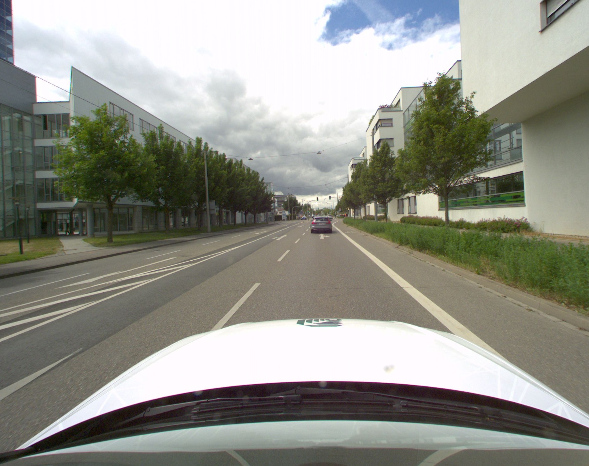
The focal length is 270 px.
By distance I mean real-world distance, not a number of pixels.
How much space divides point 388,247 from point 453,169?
4067 mm

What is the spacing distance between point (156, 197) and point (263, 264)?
22276 mm

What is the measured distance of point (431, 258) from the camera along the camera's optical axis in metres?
8.38

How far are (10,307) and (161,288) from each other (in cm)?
274

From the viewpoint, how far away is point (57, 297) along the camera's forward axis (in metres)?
6.53

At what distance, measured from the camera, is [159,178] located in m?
27.4

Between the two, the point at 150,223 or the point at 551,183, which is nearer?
the point at 551,183

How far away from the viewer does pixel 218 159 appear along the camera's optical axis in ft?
138

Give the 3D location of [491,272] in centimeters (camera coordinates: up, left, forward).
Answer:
(-86, -439, 584)

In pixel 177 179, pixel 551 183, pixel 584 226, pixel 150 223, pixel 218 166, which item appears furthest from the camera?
pixel 150 223

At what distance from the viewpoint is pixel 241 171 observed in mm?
51664

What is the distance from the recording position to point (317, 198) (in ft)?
242

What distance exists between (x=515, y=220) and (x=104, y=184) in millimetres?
26276

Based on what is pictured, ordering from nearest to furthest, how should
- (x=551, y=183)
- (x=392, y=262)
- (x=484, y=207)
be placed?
1. (x=392, y=262)
2. (x=551, y=183)
3. (x=484, y=207)

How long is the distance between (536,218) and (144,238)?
2889 centimetres

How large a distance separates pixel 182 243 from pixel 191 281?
48.2 ft

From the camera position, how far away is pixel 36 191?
3406 centimetres

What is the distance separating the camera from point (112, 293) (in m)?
6.49

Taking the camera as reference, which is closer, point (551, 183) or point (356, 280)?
point (356, 280)

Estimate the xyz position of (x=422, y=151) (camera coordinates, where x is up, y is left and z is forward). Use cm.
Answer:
(314, -506, 1021)

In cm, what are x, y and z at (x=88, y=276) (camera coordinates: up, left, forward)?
(-129, 636, 920)

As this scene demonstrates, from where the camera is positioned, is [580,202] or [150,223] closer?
[580,202]

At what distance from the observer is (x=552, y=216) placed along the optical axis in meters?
13.6
